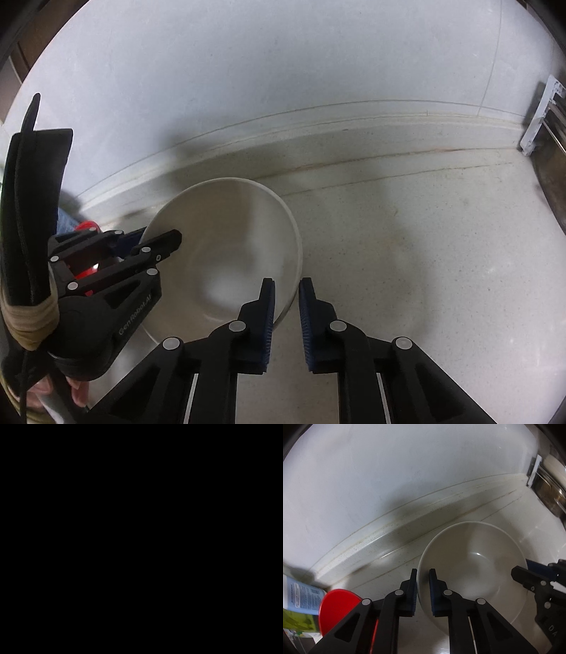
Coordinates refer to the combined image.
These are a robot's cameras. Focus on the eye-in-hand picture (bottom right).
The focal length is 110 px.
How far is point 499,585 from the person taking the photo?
0.118 meters

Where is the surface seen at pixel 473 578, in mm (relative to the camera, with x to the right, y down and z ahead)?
(71, 49, 138)

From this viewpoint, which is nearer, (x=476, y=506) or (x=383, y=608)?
(x=383, y=608)

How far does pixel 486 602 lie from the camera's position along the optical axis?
0.063 m

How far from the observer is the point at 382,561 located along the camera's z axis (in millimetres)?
171

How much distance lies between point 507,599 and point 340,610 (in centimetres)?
22.7

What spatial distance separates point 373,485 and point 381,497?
19mm

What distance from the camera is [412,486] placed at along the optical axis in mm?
120

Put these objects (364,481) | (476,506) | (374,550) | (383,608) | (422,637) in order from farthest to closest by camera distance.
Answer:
(476,506), (374,550), (422,637), (364,481), (383,608)

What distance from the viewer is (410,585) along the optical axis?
0.092 m

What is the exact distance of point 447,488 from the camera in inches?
5.76

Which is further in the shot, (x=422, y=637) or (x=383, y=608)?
(x=422, y=637)

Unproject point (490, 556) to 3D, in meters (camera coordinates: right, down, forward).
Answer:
(0.099, 0.019, 0.137)

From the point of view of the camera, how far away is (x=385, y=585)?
0.153 metres

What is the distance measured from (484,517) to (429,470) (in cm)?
14.2

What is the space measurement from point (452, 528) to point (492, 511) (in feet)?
0.465

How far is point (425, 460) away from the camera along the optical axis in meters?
0.096
